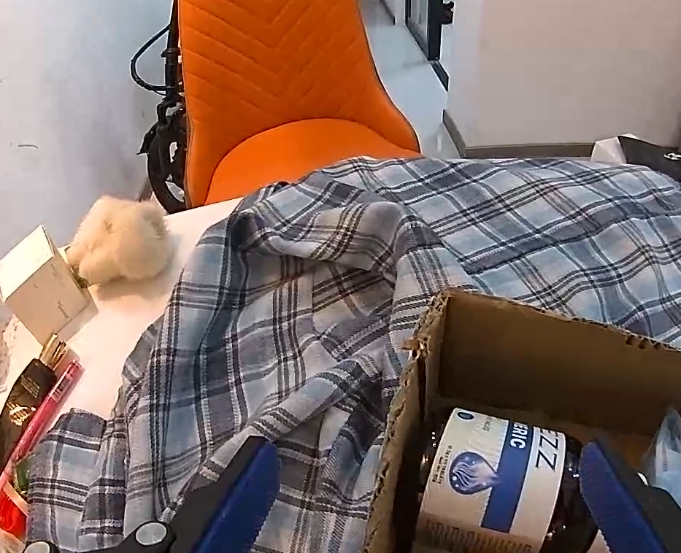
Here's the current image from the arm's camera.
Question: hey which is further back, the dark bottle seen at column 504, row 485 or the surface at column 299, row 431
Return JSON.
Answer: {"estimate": "surface at column 299, row 431"}

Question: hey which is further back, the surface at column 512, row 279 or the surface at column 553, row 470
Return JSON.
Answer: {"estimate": "surface at column 512, row 279"}

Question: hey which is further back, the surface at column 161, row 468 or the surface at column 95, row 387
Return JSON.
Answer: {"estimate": "surface at column 95, row 387"}

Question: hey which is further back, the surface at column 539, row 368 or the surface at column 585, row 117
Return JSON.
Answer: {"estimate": "surface at column 585, row 117"}

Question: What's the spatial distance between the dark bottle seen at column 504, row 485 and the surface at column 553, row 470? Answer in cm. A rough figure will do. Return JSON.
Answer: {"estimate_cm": 2}

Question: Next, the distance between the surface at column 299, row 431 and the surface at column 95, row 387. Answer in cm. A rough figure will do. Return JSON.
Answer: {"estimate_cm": 16}

